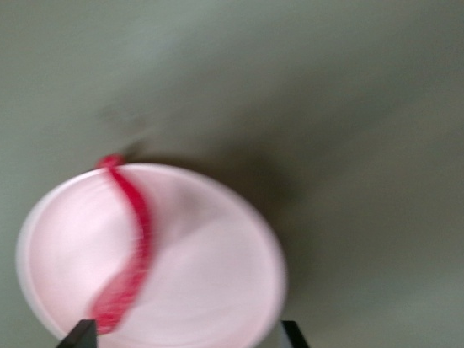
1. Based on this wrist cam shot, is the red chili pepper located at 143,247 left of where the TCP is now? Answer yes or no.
yes
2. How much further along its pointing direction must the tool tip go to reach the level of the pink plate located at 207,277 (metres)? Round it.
About 0.11 metres.
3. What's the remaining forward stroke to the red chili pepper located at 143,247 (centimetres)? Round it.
Estimated 10 centimetres.
